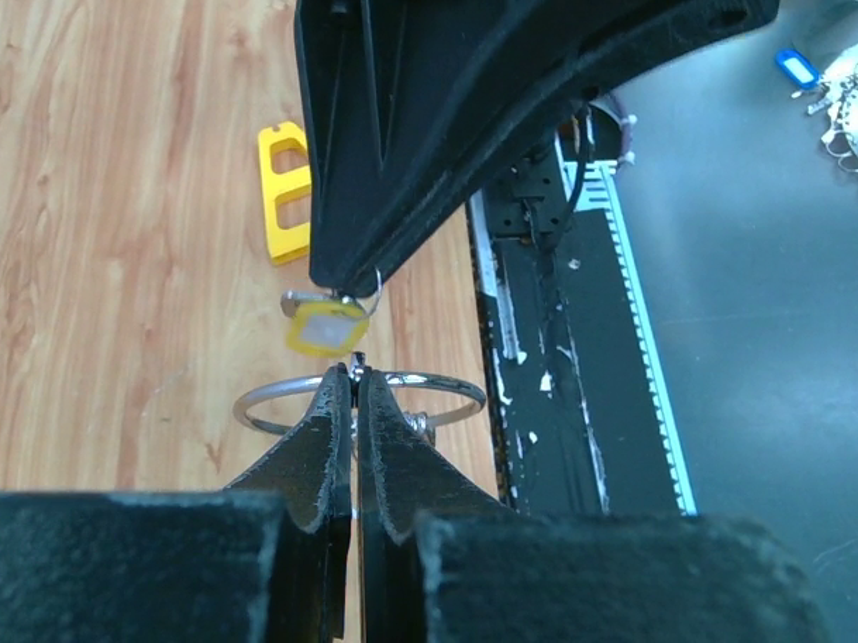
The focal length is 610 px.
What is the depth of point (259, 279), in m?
0.497
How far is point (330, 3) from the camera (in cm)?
15.6
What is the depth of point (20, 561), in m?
0.032
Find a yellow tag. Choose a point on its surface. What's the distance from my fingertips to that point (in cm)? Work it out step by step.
Where the fingertips would meet: at (355, 382), depth ≈ 14.9 cm
Yellow tag: at (327, 329), depth ≈ 18.0 cm
Ahead = object depth − fingertip depth = 18.0 − 14.9 = 3.1 cm
Right of the fingertips ≈ -0.9 cm
Down from the fingertips ≈ -1.2 cm
Distance = √(ahead² + right² + down²) = √(3.1² + (-0.9)² + (-1.2)²) = 3.4 cm
